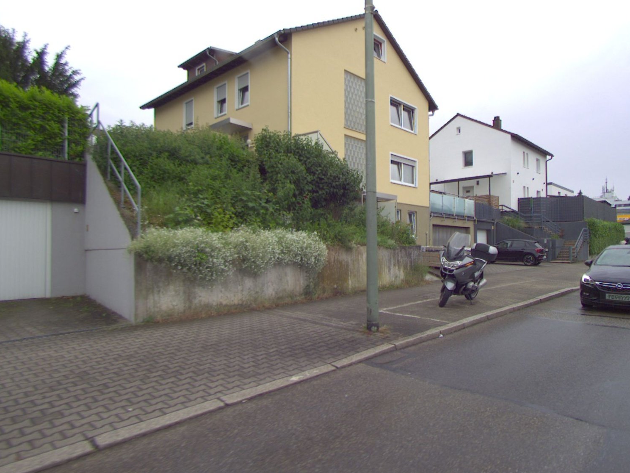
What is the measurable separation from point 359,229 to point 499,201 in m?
23.1

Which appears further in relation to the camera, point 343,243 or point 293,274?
point 343,243

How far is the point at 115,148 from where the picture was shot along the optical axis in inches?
377

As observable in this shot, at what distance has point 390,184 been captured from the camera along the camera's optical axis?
67.3ft

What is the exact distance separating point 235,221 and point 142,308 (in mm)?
2809

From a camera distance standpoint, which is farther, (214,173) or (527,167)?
(527,167)

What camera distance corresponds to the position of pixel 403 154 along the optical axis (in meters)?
21.3

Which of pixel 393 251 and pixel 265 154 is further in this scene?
pixel 393 251

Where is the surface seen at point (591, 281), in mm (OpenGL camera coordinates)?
(6251, -985, -9113)

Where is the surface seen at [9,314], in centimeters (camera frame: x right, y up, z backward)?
(-560, -138, -812)

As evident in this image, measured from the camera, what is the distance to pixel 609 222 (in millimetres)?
32210

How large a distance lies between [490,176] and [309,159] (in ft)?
83.8

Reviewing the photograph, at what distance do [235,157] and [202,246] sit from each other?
165 inches

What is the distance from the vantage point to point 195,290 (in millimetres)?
7896

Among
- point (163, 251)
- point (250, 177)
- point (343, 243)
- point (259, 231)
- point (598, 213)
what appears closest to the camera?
point (163, 251)

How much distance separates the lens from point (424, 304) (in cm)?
893

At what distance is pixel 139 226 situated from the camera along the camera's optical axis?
7.99 meters

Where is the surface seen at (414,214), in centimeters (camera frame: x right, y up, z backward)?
(538, 113, -2239)

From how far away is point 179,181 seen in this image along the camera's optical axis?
31.5ft

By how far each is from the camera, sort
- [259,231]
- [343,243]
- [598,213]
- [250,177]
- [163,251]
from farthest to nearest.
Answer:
[598,213] → [343,243] → [250,177] → [259,231] → [163,251]

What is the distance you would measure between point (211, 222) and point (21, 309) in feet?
13.1

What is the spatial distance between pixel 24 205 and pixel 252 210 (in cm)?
552

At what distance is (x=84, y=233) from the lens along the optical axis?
11160 millimetres
